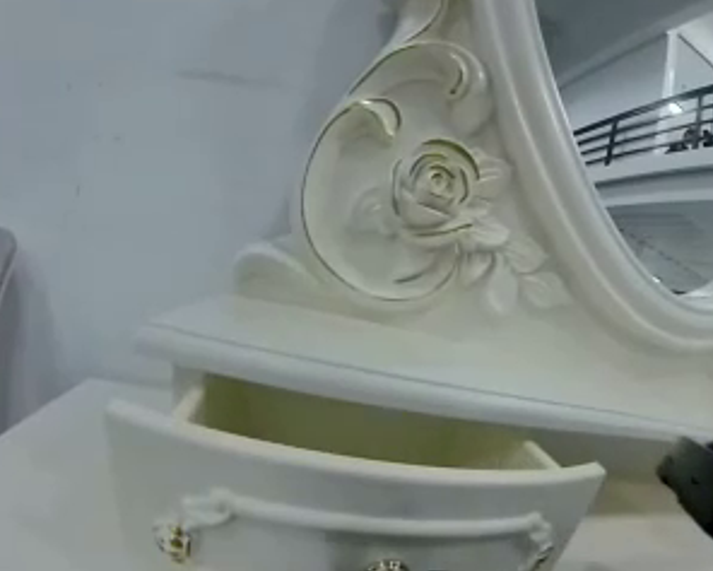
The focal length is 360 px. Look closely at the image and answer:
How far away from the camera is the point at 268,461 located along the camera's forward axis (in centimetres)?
9.1

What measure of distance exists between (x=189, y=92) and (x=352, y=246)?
18.5 centimetres

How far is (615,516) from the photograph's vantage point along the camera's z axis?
194mm

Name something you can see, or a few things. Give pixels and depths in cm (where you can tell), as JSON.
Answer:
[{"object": "oval mirror", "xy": [668, 59]}, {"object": "open cream drawer", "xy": [352, 485], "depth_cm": 9.0}]

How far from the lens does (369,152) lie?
0.822ft

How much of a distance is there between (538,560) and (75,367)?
0.364 meters

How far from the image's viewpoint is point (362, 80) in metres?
0.246

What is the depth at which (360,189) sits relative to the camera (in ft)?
0.823

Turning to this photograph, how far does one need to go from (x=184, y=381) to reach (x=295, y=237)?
131 millimetres

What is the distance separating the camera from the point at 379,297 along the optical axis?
0.252 meters

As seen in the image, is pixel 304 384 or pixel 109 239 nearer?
pixel 304 384

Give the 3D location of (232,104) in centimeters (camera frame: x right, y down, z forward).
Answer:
(-9.5, -14.3, 28.4)

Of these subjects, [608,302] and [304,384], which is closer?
[304,384]

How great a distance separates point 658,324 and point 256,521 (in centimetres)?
35.2

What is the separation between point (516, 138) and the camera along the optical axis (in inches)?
9.80

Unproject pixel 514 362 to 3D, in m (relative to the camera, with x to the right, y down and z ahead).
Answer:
(0.127, 0.057, 0.271)

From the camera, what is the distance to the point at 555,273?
26.9cm
